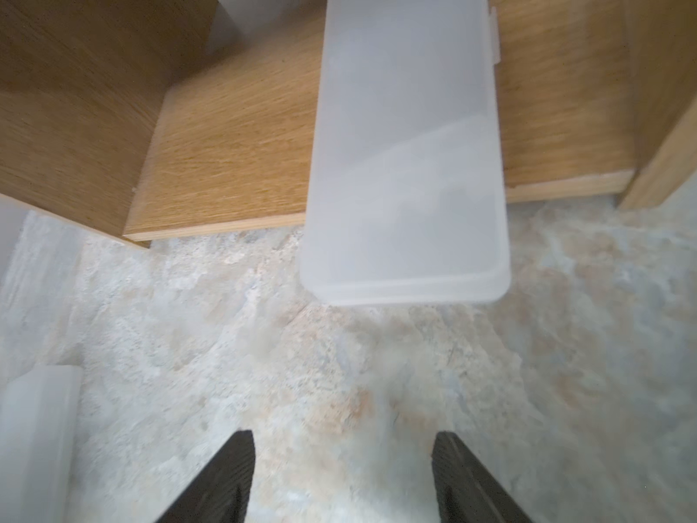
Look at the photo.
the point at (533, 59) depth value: 118 millimeters.
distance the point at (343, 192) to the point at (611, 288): 103 millimeters.
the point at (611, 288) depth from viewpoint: 107 millimeters.
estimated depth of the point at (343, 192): 116 millimeters.
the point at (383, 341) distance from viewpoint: 139 millimeters.
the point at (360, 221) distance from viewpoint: 109 millimeters.
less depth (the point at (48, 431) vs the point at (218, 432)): The point at (218, 432).
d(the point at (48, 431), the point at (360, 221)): 324 millimeters.
